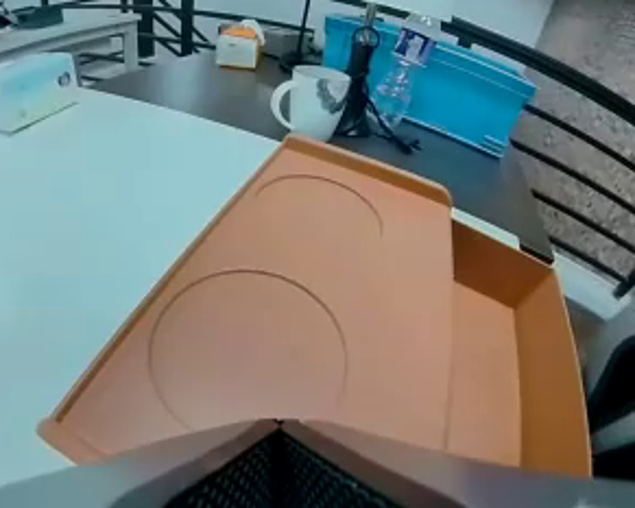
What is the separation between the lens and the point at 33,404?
0.135 meters

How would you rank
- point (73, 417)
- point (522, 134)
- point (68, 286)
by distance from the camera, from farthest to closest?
point (522, 134) → point (68, 286) → point (73, 417)

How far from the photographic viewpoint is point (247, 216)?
17.8 centimetres

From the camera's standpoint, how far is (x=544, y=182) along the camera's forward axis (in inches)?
63.00

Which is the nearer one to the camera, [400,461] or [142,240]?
[400,461]

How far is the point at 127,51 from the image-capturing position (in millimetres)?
1284

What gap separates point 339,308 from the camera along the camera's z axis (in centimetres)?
15.6

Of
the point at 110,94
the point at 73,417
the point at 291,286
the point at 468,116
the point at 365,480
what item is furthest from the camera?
the point at 468,116

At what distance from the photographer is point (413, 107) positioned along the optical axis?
0.608m

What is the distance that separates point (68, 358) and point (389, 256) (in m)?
0.204

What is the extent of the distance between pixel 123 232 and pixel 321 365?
0.210m

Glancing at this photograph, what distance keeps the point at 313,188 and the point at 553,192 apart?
6.209 ft

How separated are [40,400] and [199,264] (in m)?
0.130

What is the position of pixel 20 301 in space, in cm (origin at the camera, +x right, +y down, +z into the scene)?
(-20.8, 3.3, 17.6)

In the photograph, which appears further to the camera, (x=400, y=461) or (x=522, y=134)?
(x=522, y=134)

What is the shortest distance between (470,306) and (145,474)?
26.7cm

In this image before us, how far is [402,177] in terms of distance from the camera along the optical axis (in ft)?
0.782

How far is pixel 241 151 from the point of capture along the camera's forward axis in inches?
15.33

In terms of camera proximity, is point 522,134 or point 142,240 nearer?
point 142,240

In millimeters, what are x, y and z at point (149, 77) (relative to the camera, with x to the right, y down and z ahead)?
(-322, -359, 559)

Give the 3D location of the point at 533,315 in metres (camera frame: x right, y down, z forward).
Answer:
(0.175, 0.047, 0.246)

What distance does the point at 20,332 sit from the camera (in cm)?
16.1

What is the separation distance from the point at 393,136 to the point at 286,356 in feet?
1.560
